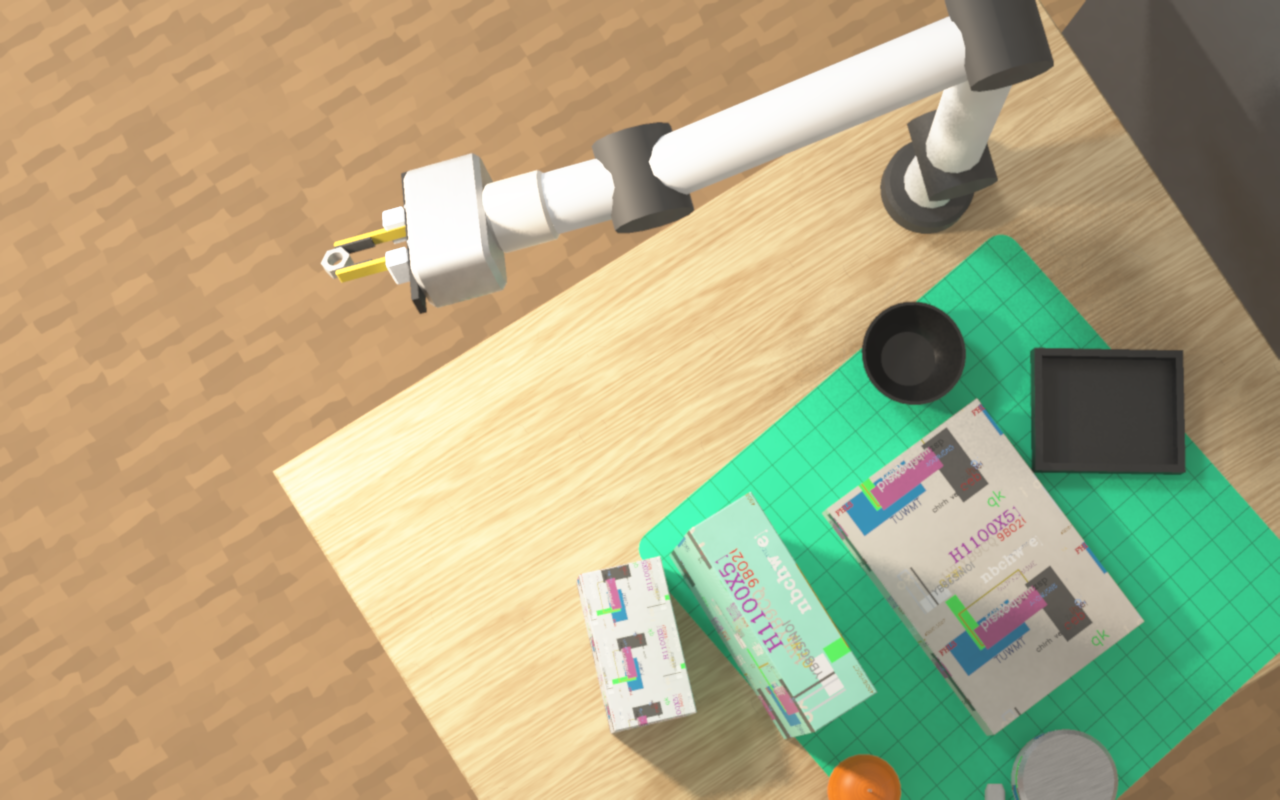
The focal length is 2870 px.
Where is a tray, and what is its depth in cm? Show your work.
Location: (1107, 411)
Opposite edges: (1031, 411), (1184, 411)
Size in pixels = 1184 − 1031 = 153 px
Real size ≈ 13.3 cm
Depth = focal length × real size ÷ size in pixels = 2870 × 13.3 ÷ 153 = 249.5 cm
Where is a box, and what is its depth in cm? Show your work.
Location: (635, 644)
Opposite edges: (618, 566), (653, 723)
Size in pixels = √((653 − 618)² + (723 − 566)²) = 161 px
Real size ≈ 13.1 cm
Depth = focal length × real size ÷ size in pixels = 2870 × 13.1 ÷ 161 = 233.5 cm
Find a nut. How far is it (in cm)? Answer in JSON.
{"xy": [333, 258], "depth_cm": 211.8}
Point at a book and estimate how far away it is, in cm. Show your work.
Location: (982, 568)
Opposite edges: (899, 456), (1066, 679)
Size in pixels = √((1066 − 899)² + (679 − 456)²) = 279 px
Real size ≈ 23.3 cm
Depth = focal length × real size ÷ size in pixels = 2870 × 23.3 ÷ 279 = 239.7 cm
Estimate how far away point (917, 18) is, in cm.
328.3
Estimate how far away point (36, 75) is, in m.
3.21
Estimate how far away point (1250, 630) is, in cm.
245.3
